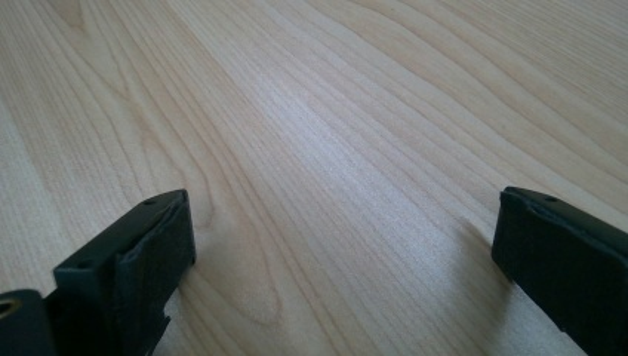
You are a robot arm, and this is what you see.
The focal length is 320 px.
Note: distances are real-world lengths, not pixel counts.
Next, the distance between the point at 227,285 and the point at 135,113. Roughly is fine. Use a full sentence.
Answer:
The vector from the point at 227,285 to the point at 135,113 has a length of 0.08 metres.
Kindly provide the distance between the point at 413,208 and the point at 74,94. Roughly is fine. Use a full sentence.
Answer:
Between the point at 413,208 and the point at 74,94, the distance is 0.14 metres.
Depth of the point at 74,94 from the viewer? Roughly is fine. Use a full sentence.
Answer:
The z-distance from the camera to the point at 74,94 is 0.13 metres.
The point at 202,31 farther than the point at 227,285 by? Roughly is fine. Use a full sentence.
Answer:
Relative to the point at 227,285, the point at 202,31 is further back by 0.05 metres.
